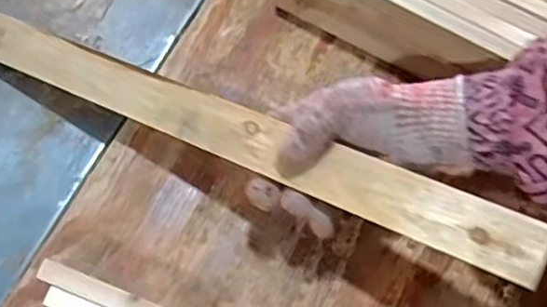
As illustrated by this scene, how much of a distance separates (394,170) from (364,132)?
0.105 ft

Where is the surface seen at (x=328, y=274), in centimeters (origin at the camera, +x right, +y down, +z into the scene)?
(4.3, 9.6, 52.5)

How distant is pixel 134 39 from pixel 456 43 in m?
0.279

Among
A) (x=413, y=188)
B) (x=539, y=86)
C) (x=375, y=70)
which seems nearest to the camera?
(x=539, y=86)

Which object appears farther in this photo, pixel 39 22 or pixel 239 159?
pixel 39 22

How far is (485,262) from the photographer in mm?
418

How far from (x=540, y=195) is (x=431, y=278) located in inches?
5.80

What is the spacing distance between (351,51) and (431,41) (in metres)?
0.076

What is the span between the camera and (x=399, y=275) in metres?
0.536

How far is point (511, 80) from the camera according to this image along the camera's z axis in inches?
16.45

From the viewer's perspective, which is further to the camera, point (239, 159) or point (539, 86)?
point (239, 159)

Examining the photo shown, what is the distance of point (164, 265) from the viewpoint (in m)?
0.517

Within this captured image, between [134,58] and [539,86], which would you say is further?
[134,58]

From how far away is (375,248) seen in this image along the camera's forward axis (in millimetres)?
544

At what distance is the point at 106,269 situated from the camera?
1.683 feet

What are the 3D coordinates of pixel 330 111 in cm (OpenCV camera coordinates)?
(3.7, -2.8, 44.0)

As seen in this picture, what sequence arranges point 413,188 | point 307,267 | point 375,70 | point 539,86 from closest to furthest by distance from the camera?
point 539,86
point 413,188
point 307,267
point 375,70

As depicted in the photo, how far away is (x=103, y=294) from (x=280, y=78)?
234mm

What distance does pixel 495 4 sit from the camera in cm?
51.9

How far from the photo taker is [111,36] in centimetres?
59.8

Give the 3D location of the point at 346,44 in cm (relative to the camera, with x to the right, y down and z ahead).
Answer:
(6.3, -9.6, 58.5)

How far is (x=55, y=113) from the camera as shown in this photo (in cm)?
56.7

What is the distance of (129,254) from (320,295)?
15.2cm
